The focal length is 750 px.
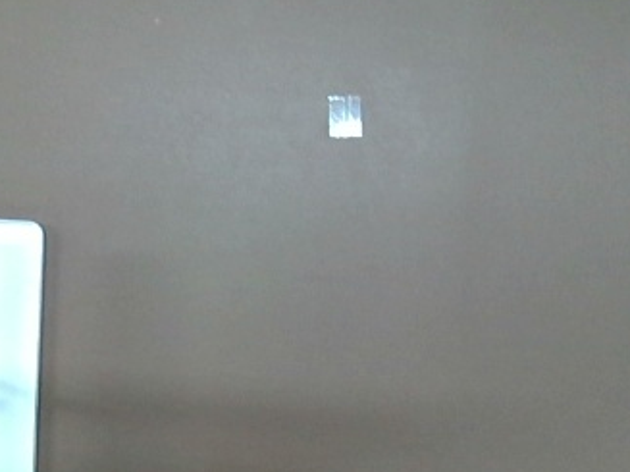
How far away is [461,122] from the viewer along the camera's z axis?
58.3cm

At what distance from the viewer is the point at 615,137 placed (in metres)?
0.593

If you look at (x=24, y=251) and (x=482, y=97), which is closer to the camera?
(x=24, y=251)

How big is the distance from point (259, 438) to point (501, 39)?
35.2cm

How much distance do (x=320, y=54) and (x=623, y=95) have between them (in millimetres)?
227

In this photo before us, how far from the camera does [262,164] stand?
57.1cm

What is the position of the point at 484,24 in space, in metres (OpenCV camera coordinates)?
(0.124, -0.158, 0.585)

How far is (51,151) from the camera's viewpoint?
1.827 feet

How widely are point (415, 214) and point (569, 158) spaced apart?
121mm

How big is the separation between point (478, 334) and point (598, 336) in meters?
0.089

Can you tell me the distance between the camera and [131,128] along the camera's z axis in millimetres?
562

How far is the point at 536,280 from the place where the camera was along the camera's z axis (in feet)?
1.930

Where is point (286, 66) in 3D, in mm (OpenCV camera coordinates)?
(-23, -128, 572)

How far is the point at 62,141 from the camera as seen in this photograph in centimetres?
55.8

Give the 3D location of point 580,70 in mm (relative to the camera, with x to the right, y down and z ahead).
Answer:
(195, -123, 591)

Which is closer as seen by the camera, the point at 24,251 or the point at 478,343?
the point at 24,251

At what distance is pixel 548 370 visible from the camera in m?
0.589

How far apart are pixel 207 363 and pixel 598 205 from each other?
317 mm

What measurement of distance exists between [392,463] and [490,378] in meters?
0.099

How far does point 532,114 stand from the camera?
588mm
